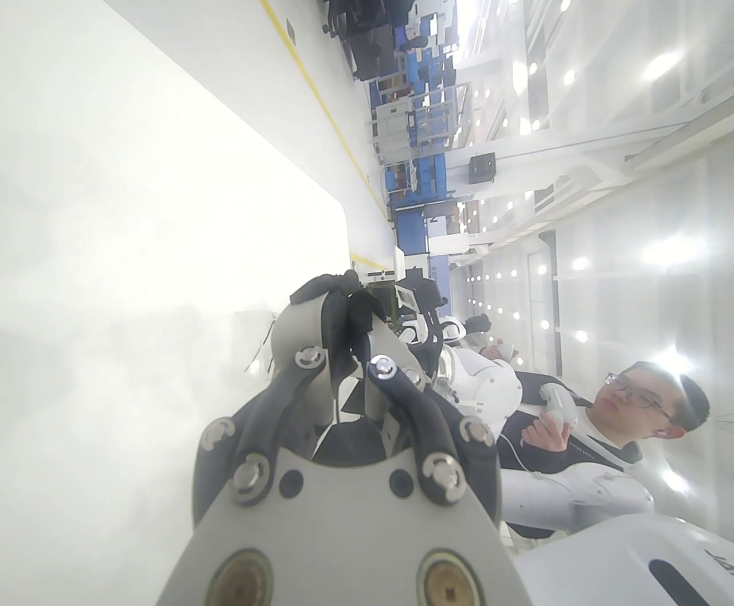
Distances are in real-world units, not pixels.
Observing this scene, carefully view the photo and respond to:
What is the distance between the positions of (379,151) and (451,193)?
1720mm

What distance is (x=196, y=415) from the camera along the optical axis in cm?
27.3

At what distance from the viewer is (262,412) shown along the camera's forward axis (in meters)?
0.075

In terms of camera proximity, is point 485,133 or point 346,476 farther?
point 485,133

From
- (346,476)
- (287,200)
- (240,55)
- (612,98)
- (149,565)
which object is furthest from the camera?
(612,98)

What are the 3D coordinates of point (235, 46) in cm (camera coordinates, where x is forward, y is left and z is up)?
(138.9, 63.6, 138.0)

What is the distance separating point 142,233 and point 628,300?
6.863 metres

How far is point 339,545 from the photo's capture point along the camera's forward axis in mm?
49

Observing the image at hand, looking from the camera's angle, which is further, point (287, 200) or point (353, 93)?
point (353, 93)

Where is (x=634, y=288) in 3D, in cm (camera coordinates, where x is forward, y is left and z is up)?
(460.7, -507.5, 22.7)

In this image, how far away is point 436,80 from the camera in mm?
4920

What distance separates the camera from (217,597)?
4.3 centimetres

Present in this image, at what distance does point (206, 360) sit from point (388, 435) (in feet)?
0.888

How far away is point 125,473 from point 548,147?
690.7 centimetres

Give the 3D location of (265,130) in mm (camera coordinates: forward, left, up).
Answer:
(1609, 549, 1072)

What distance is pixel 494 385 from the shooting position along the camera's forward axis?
0.325m

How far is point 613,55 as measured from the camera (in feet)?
14.060

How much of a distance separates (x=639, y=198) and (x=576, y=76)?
8.306 ft

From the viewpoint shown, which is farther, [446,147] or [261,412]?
[446,147]

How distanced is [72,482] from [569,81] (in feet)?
24.972

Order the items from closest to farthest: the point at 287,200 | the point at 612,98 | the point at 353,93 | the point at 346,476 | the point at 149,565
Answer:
1. the point at 346,476
2. the point at 149,565
3. the point at 287,200
4. the point at 353,93
5. the point at 612,98

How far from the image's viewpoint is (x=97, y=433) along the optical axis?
0.629 feet

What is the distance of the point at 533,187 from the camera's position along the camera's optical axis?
5204 mm
